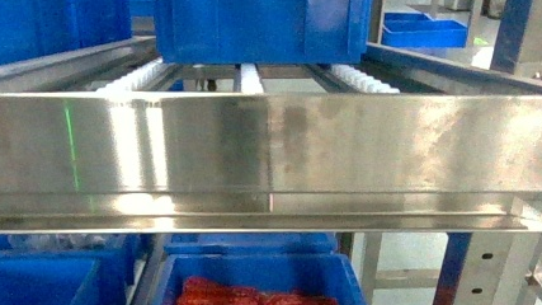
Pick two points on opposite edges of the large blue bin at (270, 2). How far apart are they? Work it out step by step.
Real size ~ 32.3 cm
Opposite edges: (156, 2), (370, 2)
Size in the image = 370 - 156 = 214 px
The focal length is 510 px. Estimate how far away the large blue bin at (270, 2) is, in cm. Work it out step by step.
Depth = focal length * real size / size in the image = 510 * 32.3 / 214 = 77.0 cm
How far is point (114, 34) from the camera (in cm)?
104.0
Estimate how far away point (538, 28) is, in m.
0.43
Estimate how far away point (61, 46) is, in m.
0.77
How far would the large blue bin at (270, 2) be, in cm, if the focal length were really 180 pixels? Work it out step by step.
Depth = focal length * real size / size in the image = 180 * 32.3 / 214 = 27.2 cm
